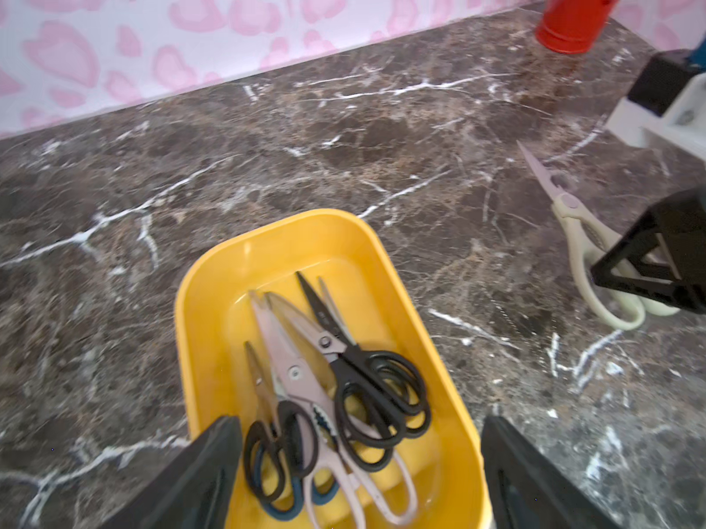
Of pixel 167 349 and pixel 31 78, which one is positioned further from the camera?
pixel 31 78

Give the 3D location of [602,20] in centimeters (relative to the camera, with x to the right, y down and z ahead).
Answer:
(36.8, -33.5, 42.3)

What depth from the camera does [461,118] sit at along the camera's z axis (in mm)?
404

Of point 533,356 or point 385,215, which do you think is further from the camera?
point 385,215

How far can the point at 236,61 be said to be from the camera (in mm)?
450

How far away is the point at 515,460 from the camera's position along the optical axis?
77 millimetres

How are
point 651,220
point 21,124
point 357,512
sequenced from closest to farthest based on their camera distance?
1. point 651,220
2. point 357,512
3. point 21,124

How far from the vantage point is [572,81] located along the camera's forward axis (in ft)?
1.42

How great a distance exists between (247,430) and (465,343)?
0.20 meters

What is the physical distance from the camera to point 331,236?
0.28m

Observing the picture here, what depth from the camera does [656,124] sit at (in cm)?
17.3

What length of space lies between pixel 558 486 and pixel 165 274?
34.4cm

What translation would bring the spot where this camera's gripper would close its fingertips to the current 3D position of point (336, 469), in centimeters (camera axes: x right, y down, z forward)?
(-1.4, 9.1, 12.3)

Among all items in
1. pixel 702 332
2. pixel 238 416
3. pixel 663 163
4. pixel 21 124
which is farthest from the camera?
pixel 21 124

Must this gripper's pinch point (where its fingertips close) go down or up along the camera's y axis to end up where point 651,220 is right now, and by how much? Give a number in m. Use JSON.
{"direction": "up", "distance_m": 0.075}

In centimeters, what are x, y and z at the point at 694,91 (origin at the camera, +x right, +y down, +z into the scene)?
(18.7, -8.9, 15.7)

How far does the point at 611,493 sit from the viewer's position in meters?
0.22

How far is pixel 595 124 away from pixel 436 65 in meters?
0.24

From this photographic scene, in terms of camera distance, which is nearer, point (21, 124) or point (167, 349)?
point (167, 349)

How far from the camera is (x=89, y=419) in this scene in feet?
0.83

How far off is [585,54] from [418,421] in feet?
1.92

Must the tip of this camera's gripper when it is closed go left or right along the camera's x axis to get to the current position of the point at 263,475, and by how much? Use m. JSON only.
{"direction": "left", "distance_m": 0.070}

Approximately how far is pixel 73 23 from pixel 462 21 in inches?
22.11

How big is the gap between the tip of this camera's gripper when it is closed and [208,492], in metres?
0.04

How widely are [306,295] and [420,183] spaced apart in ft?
0.61

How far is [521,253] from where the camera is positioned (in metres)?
0.31

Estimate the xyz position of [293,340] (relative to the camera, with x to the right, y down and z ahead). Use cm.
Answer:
(-5.5, 6.6, 27.5)
